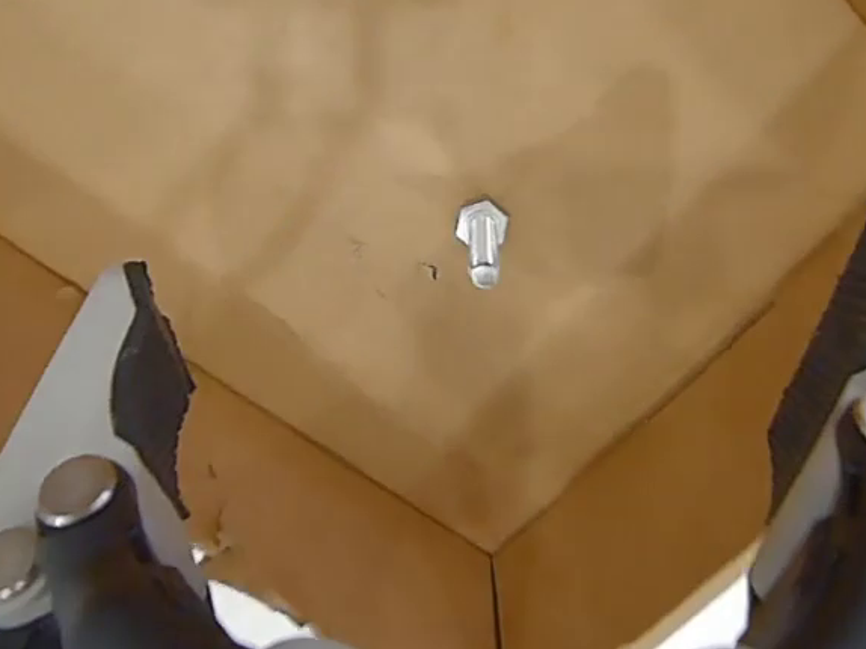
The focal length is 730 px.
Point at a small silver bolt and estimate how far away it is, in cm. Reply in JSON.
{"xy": [475, 240], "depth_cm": 20.2}
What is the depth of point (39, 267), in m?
0.197
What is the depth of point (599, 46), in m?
0.193
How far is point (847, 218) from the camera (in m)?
0.216
